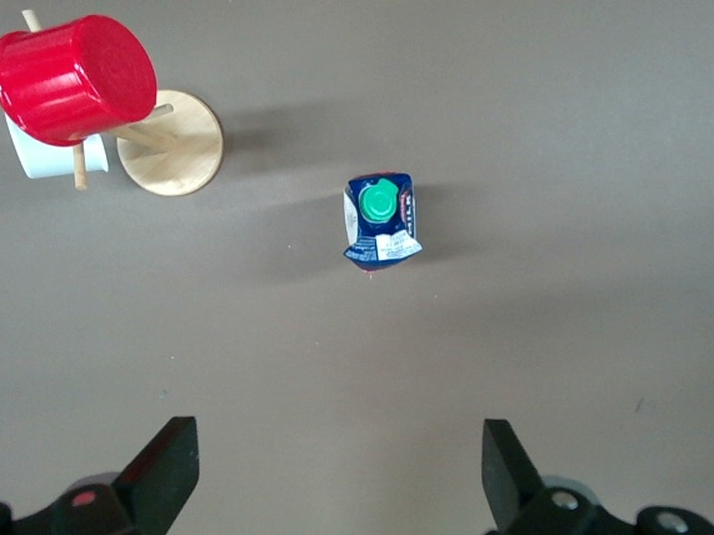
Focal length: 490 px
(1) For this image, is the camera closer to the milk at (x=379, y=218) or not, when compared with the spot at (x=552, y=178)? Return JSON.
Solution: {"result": true}
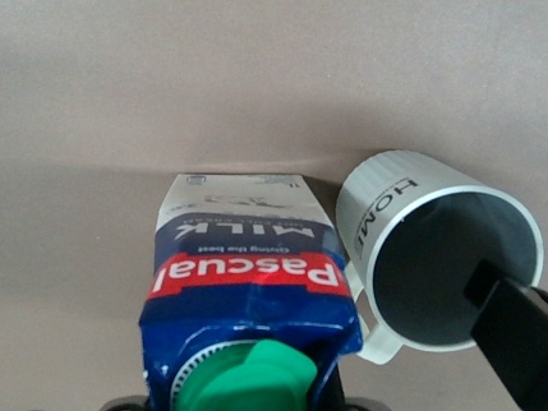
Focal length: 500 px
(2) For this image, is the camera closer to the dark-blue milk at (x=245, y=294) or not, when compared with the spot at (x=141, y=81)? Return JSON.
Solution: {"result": true}
